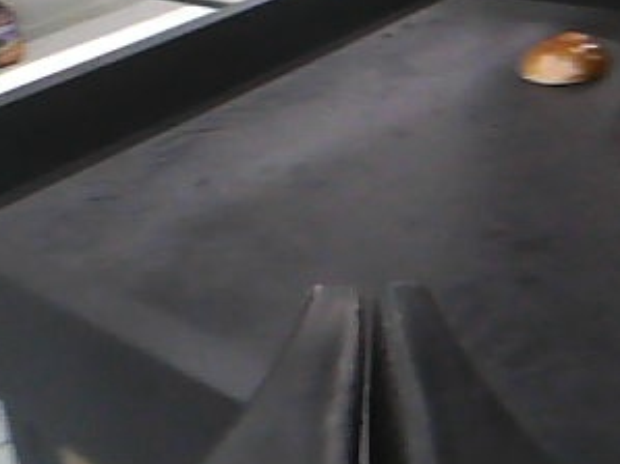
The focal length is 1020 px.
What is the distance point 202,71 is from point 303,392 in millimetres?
825

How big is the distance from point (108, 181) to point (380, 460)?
70.3 cm

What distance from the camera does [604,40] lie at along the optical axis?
947 mm

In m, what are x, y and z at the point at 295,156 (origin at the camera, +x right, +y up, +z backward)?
(-0.012, 0.058, -0.797)

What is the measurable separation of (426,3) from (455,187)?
431mm

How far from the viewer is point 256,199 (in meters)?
0.738

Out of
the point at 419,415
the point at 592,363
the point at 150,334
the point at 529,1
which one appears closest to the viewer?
the point at 419,415

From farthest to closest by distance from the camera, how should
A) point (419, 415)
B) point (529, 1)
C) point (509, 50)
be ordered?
point (529, 1)
point (509, 50)
point (419, 415)

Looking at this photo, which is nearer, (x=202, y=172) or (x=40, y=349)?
(x=40, y=349)

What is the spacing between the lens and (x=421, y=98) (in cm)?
87.3

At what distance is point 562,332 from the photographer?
1.853 ft

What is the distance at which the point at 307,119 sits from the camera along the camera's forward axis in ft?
2.817

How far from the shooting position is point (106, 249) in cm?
69.8

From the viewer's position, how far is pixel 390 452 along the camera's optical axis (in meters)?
0.099

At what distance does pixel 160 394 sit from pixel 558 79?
516 millimetres

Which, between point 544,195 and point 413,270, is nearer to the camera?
point 413,270

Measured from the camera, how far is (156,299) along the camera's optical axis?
2.090 ft

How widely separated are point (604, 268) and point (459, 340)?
111mm

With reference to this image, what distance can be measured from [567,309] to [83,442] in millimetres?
272

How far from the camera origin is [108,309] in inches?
19.90

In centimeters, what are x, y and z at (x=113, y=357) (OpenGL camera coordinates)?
(-9.2, -5.8, -49.8)

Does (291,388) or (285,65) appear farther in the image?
(285,65)

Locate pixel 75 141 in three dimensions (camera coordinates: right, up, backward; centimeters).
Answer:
(-18.5, 7.2, -81.9)
